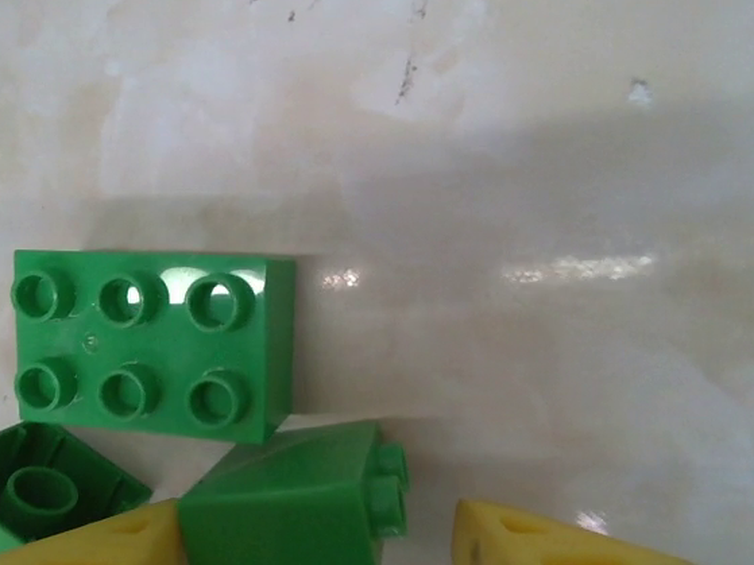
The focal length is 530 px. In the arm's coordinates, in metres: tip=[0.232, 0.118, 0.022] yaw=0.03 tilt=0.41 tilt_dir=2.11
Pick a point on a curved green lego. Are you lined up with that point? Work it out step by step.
Curved green lego: at (282, 536)
Going straight down, the gripper lands at: (326, 525)
Offset right in the picture ~ -0.003 m
Offset up in the picture ~ 0.006 m (measured parallel to the ground, though from here the point appears below the landing spot)
Picture right, in the arm's axes = (cos(yaw), sin(yaw)) = (cos(0.03), sin(0.03)) = (1.000, 0.030)
Picture up, in the arm's axes = (-sin(yaw), cos(yaw)) = (-0.030, 1.000)
Move = offset right * picture right + offset up * picture up = -0.003 * (1.000, 0.030) + 0.006 * (-0.030, 1.000) = (-0.003, 0.006) m
Goal = tip + move = (0.232, 0.118) + (-0.003, 0.006) = (0.229, 0.124) m
Distance to move = sqrt((-0.003)**2 + 0.006**2) = 0.007 m
Lined up (within 0.02 m)? 0.007 < 0.02, so yes
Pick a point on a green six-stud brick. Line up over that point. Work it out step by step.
Green six-stud brick: at (147, 347)
Going straight down, the gripper lands at: (326, 525)
Offset right in the picture ~ -0.029 m
Offset up in the picture ~ 0.032 m
Picture right, in the arm's axes = (cos(yaw), sin(yaw)) = (cos(0.03), sin(0.03)) = (1.000, 0.030)
Picture up, in the arm's axes = (-sin(yaw), cos(yaw)) = (-0.030, 1.000)
Move = offset right * picture right + offset up * picture up = -0.029 * (1.000, 0.030) + 0.032 * (-0.030, 1.000) = (-0.030, 0.031) m
Goal = tip + move = (0.232, 0.118) + (-0.030, 0.031) = (0.202, 0.149) m
Distance to move = sqrt((-0.030)**2 + 0.031**2) = 0.043 m
Lined up before moving (within 0.02 m)? 0.043 >= 0.02, so no
